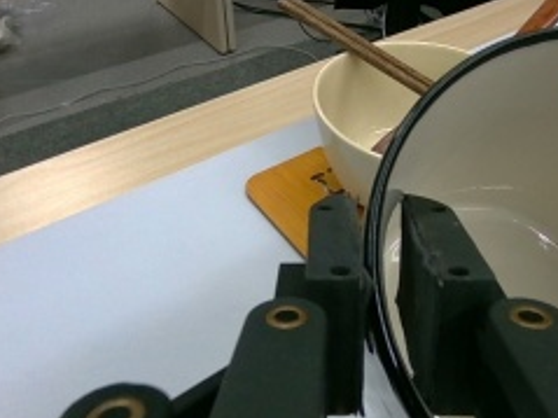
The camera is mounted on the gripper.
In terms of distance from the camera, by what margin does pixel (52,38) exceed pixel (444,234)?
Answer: 1782 mm
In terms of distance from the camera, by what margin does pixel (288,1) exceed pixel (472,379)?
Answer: 260 mm
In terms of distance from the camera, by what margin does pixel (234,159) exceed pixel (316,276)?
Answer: 259 mm
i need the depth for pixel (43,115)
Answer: 1531 mm
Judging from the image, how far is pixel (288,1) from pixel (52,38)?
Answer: 1793 mm
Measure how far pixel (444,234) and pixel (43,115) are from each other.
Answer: 1632 mm
